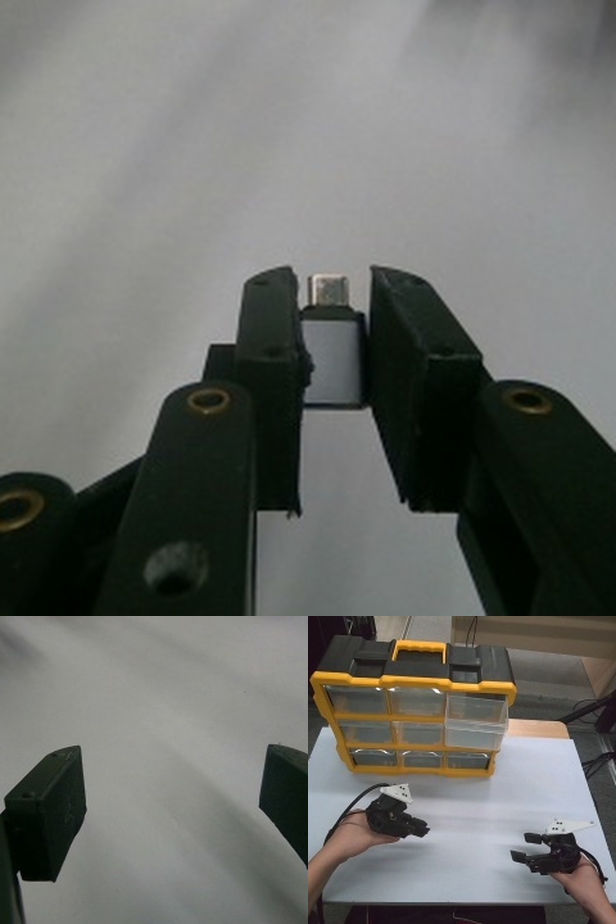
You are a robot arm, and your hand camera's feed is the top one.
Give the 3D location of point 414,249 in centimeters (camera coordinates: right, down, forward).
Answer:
(3.9, -2.1, 20.9)

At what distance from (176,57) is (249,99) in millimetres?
32

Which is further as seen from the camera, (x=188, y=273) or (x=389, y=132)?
(x=389, y=132)

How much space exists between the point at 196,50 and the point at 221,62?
0.036 feet

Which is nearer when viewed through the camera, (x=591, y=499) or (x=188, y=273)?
(x=591, y=499)

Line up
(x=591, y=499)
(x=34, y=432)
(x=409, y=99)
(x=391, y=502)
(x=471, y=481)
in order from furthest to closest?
1. (x=409, y=99)
2. (x=391, y=502)
3. (x=34, y=432)
4. (x=471, y=481)
5. (x=591, y=499)

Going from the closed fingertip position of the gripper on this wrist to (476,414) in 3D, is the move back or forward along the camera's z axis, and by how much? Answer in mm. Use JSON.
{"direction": "back", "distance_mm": 36}

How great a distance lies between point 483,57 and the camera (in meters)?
0.27

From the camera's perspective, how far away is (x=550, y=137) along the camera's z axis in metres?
0.26

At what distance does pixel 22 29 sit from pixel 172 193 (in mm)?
83

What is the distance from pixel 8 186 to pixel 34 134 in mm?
21

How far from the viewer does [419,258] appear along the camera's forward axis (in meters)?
0.21

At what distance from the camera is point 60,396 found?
14.9 centimetres

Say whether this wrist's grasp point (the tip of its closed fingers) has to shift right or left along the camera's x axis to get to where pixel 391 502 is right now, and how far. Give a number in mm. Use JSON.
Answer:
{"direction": "right", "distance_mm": 22}

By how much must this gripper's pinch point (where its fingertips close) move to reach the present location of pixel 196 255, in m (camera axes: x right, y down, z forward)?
(-0.040, -0.019, 0.068)

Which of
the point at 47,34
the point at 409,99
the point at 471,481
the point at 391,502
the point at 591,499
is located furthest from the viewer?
the point at 409,99

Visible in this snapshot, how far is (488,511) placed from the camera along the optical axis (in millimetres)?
76

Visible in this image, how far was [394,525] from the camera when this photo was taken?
165 mm

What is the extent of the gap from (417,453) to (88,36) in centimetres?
19.4

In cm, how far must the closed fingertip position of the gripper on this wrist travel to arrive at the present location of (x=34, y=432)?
8.8

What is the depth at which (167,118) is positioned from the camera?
19.7 centimetres

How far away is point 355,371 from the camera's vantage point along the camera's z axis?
99 millimetres

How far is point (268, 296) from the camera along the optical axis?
0.10m

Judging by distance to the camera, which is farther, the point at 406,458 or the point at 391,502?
the point at 391,502

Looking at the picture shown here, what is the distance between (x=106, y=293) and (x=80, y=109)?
0.07m

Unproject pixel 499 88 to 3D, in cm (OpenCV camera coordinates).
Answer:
(8.8, -10.1, 26.1)

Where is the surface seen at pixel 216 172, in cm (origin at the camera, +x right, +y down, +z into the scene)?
(-3.2, -4.7, 19.5)
